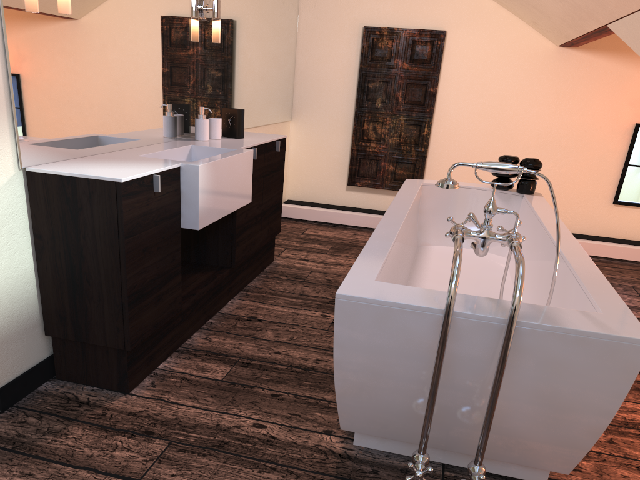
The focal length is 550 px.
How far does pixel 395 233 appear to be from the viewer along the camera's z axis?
7.08 ft

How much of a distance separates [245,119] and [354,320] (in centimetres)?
260

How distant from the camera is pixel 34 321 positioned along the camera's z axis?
207cm

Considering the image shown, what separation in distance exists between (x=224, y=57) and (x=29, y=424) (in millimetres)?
2303

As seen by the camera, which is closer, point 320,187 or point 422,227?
point 422,227

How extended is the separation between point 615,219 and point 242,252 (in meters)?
3.19

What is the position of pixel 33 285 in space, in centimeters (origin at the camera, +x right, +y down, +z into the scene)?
(-105, 9, 203)

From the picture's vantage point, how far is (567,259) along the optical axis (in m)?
1.98

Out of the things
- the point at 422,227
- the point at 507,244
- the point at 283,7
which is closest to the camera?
the point at 507,244

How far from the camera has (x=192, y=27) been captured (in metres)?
2.88

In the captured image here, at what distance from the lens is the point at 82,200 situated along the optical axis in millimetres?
1872

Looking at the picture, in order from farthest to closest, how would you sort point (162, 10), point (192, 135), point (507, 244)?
1. point (192, 135)
2. point (162, 10)
3. point (507, 244)

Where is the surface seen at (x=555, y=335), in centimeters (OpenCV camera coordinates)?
(60, 19, 141)

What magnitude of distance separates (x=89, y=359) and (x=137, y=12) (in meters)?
1.48

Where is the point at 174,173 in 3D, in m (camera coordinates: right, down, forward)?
(-0.57, -0.35, 2.16)

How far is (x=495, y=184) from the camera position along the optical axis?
1584 mm

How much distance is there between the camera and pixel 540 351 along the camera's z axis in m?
1.45

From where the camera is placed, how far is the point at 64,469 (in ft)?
5.72

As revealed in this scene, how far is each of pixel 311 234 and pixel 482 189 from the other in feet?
5.26

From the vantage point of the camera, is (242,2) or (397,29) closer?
(242,2)

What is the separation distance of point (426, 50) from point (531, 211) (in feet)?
6.88

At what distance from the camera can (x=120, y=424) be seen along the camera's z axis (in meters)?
1.98

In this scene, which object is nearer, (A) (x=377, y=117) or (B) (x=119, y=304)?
(B) (x=119, y=304)
